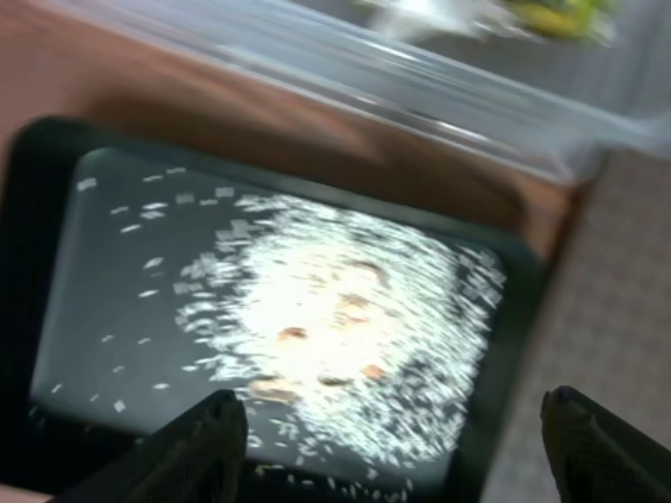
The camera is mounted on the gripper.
left or right of the gripper, the black tray seen at (x=27, y=442)? Answer in a sentence.
Answer: The answer is left.
How far vertically does the black tray seen at (x=27, y=442) sit from the gripper's forward line, in the gripper's own frame? (in inches) Answer in a sentence.
Answer: You need 5.4 in down.
Robot self-check: advance 7 in in gripper direction; still short of the black tray seen at (x=27, y=442)? (Y/N)
Answer: N.
